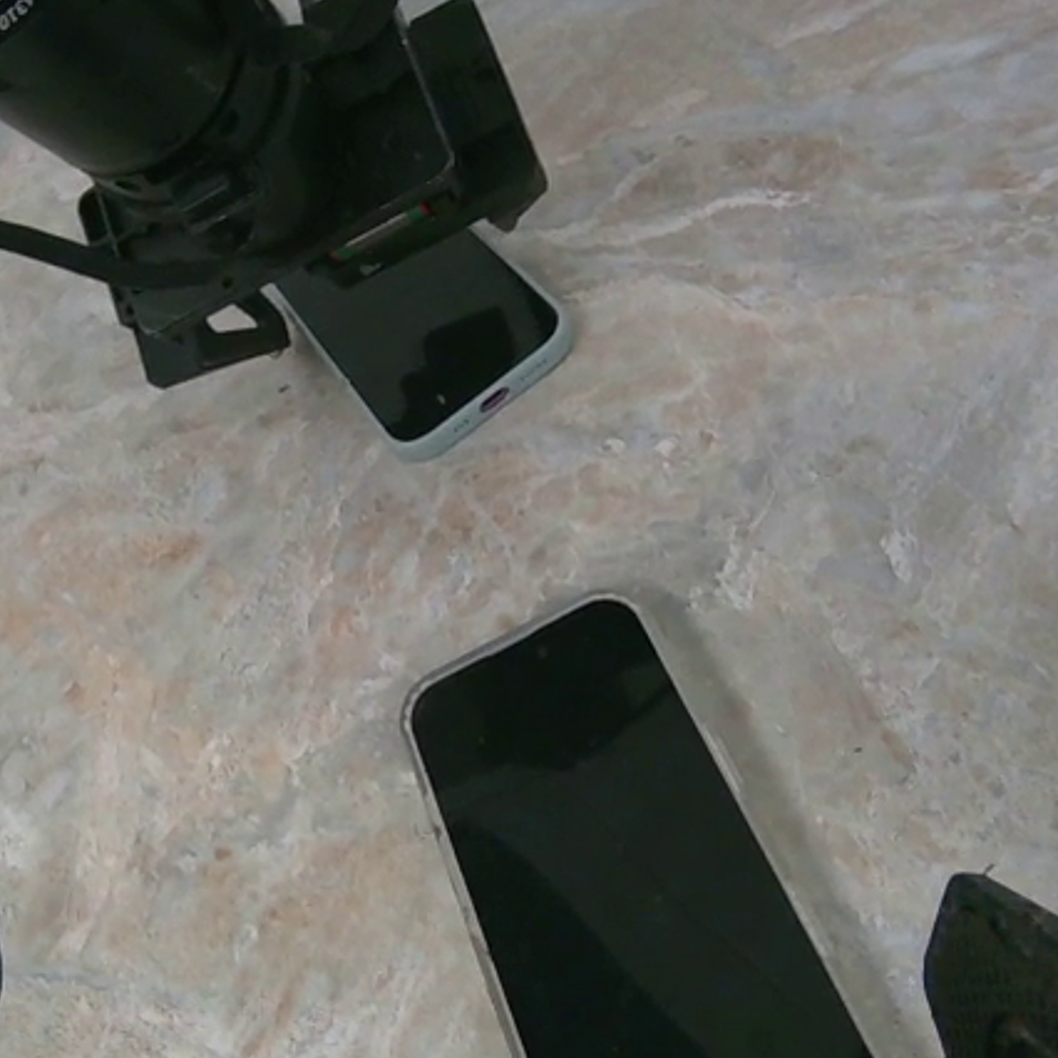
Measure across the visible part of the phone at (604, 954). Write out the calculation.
Physical size ≈ 7.1 cm
Edges: (501, 1009), (771, 867)
Size in the image = √((771 − 501)² + (1009 − 867)²) = 305 px
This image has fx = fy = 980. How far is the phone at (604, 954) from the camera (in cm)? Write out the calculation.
Distance = focal length × physical size / size in the image = 980 × 7.1 / 305 = 22.8 cm
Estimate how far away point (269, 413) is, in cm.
36.9
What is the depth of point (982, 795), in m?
0.219
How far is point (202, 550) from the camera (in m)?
0.349
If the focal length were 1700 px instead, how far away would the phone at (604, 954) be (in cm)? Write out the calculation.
Distance = focal length × physical size / size in the image = 1700 × 7.1 / 305 = 39.6 cm
